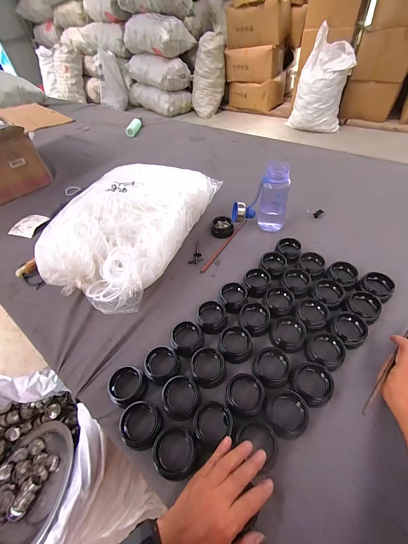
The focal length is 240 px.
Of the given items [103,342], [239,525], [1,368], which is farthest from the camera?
[1,368]

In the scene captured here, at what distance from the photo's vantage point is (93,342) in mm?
503

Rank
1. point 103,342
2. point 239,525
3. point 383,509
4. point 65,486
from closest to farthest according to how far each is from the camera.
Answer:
point 239,525
point 383,509
point 103,342
point 65,486

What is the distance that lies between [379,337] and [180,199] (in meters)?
0.526

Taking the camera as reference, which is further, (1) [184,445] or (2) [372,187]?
(2) [372,187]

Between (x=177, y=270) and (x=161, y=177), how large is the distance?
0.794ft

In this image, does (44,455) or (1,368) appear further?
(1,368)

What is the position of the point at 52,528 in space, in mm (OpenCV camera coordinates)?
(-351, 596, 562)

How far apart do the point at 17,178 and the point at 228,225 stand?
2.870 ft

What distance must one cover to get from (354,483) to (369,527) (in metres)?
0.042

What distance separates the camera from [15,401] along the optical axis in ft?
2.364

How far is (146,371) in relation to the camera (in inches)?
17.78

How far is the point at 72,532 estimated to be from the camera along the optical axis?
0.592 meters

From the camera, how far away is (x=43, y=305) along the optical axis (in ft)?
1.954

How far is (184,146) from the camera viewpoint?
1181 mm

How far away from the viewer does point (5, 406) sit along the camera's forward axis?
2.321ft

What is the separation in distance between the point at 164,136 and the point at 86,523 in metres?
1.499

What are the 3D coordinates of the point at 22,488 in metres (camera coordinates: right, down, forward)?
(-0.526, 0.629, 0.703)

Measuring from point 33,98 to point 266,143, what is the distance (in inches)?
69.61

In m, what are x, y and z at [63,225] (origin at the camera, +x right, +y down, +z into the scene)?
(-0.306, -0.102, 0.527)

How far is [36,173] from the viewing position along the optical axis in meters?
0.997

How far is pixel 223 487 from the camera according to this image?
30.5cm

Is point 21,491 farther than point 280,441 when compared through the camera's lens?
Yes
